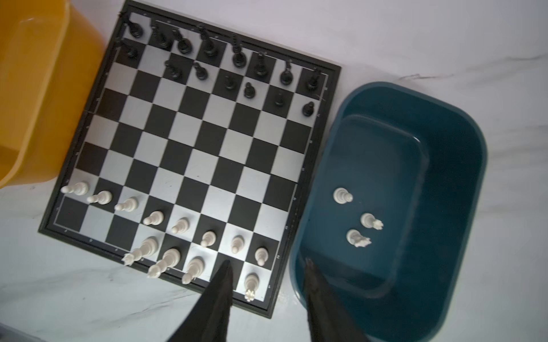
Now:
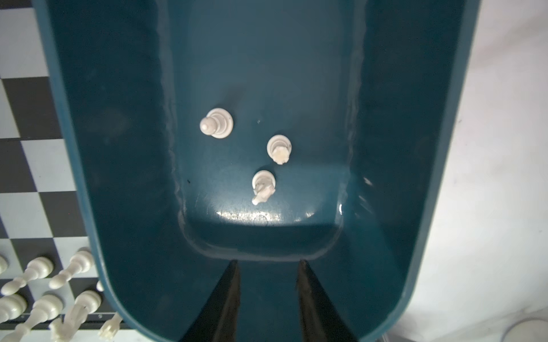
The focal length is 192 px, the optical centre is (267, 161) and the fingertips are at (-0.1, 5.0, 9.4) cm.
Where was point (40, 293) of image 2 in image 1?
[193, 256]
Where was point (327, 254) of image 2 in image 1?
[381, 298]
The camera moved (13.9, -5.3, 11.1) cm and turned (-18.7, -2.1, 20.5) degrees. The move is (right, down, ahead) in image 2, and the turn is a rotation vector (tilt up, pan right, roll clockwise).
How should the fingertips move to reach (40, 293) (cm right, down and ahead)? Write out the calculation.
Same point in image 1: (193, 256)
Lens distortion: small
With the camera's turn undone = (193, 256) rotated by (18.7, 2.1, -20.5) degrees = (231, 203)
Parallax in x = 231 - 40 = 191 px
Pixels from centre = 231 - 267 = -36 px
Depth = (focal length * move right - pixels from centre * move ahead) / parallax = (192 * 13.9 - (-36) * 11.1) / 191 = (2668.8 - (-399.6)) / 191 = 3068.4 / 191 = 16.1 cm
Right of the camera ≈ -19.0 cm
Down from the camera ≈ 10.5 cm
Offset = (right, down, depth) - fingertips = (-19.0, 10.5, 16.1) - (-0.1, 5.0, 9.4) = (-18.9, 5.5, 6.7) cm
If I closed now, would that point be between the fingertips? no
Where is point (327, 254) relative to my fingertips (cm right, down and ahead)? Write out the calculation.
Same point in image 1: (381, 298)
Lens distortion: small
With the camera's turn undone = (381, 298) rotated by (18.7, 2.1, -20.5) degrees = (402, 180)
Parallax in x = 402 - 327 = 75 px
Pixels from centre = 402 - 267 = 135 px
Depth = (focal length * move right - pixels from centre * move ahead) / parallax = (192 * 13.9 - 135 * 11.1) / 75 = (2668.8 - 1498.5) / 75 = 1170.3 / 75 = 15.6 cm
Right of the camera ≈ 5.0 cm
Down from the camera ≈ 7.1 cm
Offset = (right, down, depth) - fingertips = (5.0, 7.1, 15.6) - (-0.1, 5.0, 9.4) = (5.1, 2.1, 6.2) cm
If I closed now, would that point be between the fingertips? no
